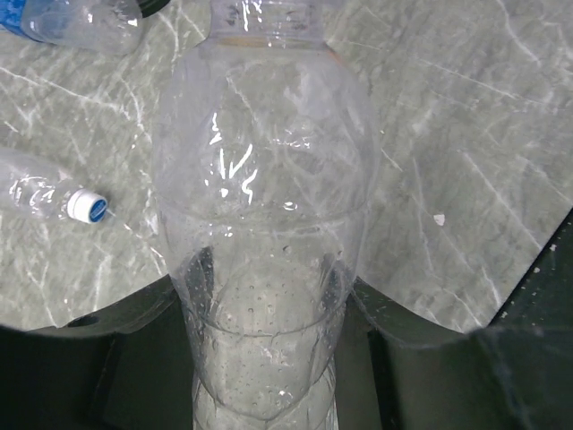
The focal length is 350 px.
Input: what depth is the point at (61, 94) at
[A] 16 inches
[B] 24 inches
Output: A
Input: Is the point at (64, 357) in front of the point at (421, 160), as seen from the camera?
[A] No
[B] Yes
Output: B
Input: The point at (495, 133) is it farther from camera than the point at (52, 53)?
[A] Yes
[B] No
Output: B
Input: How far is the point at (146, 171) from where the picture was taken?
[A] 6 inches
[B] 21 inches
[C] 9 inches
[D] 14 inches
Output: D
